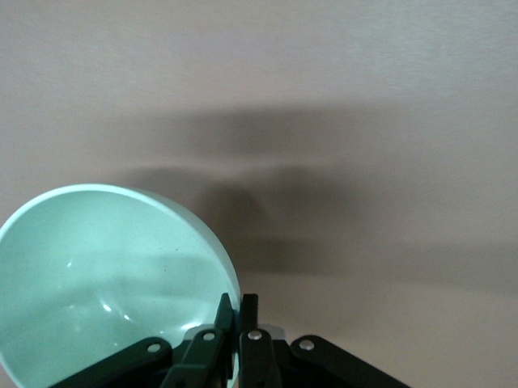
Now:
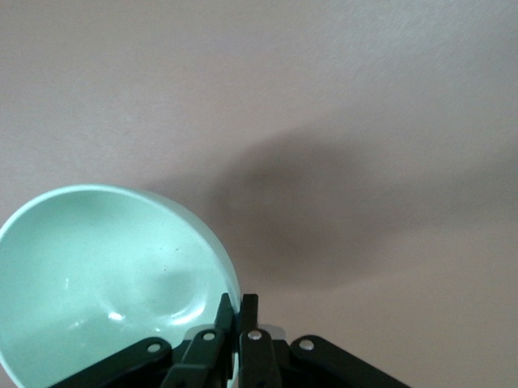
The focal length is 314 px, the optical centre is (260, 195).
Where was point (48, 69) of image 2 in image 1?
out of view
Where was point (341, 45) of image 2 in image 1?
[56, 122]
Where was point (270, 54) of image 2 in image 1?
[5, 106]
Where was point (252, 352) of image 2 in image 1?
on the gripper
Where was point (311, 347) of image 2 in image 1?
on the gripper
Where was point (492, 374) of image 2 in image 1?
out of view
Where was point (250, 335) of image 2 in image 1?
on the gripper
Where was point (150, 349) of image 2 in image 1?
on the gripper
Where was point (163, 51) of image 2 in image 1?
out of view
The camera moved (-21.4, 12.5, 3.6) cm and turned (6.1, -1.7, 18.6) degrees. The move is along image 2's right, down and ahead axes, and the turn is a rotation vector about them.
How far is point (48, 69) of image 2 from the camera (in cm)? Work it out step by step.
In image 1: out of view, so can't triangulate
Depth ≈ 25.9 cm
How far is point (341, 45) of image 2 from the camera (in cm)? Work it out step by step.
In image 1: (56, 122)
Lens distortion: small
Without the rotation = (56, 122) rotated by (-6.1, 1.7, -18.6) degrees = (63, 222)
Shift in x = 63 − 341 = -278 px
Pixels from centre = 63 − 260 = -197 px
Depth = (focal length × move right − pixels from centre × move ahead) / shift = (314 × (-21.4) − (-197) × 3.6) / (-278) = (-6719.6 − (-709.2)) / (-278) = -6010.4 / (-278) = 21.6 cm
